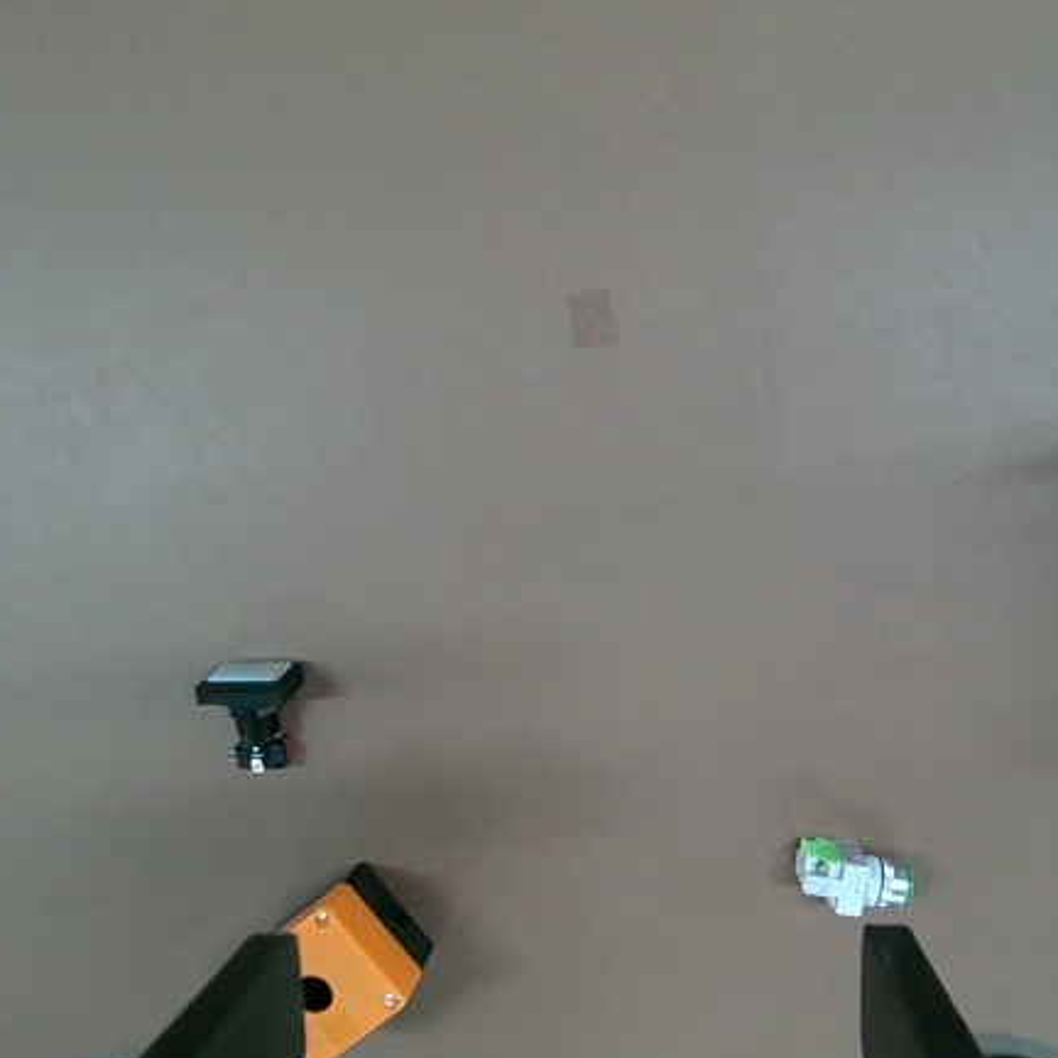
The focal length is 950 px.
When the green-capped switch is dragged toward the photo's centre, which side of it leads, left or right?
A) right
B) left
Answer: B
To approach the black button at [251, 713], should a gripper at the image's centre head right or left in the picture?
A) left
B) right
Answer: A
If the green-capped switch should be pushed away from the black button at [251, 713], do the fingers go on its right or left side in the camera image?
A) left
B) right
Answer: A
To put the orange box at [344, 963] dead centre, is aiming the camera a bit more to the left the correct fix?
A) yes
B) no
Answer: A
